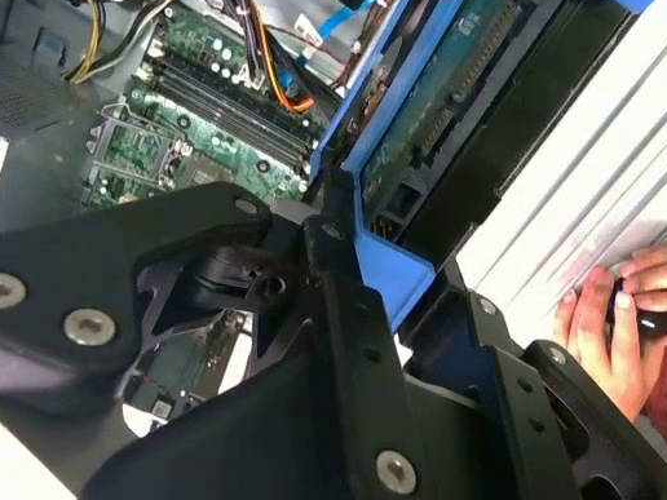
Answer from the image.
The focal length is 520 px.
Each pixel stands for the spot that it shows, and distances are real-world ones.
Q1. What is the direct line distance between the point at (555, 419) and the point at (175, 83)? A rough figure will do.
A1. 40 centimeters

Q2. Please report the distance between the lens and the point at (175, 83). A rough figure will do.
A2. 41 centimeters

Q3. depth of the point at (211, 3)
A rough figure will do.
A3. 39 centimeters

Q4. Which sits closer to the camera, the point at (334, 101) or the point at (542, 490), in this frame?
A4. The point at (542, 490)

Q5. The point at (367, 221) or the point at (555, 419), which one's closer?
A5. The point at (555, 419)

